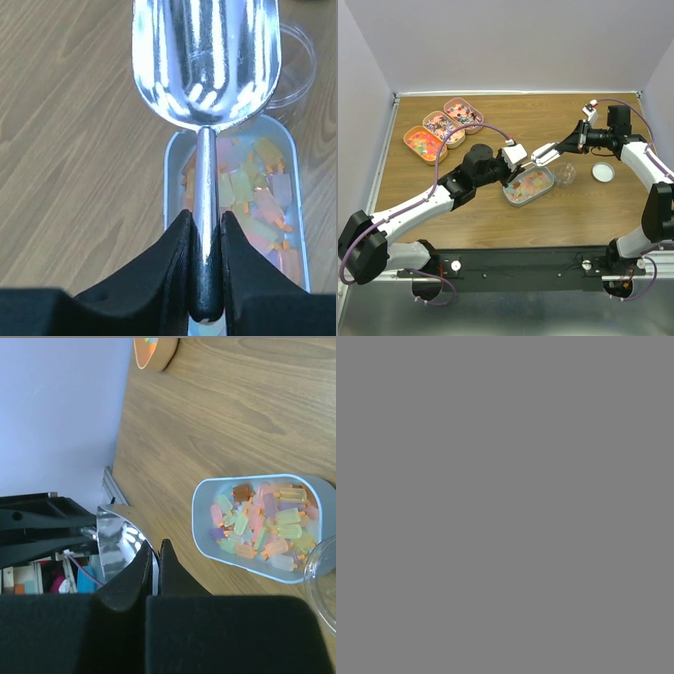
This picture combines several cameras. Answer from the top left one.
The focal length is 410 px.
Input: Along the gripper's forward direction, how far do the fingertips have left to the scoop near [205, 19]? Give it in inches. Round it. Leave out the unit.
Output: 3
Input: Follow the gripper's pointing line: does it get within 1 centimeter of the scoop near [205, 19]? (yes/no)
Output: no
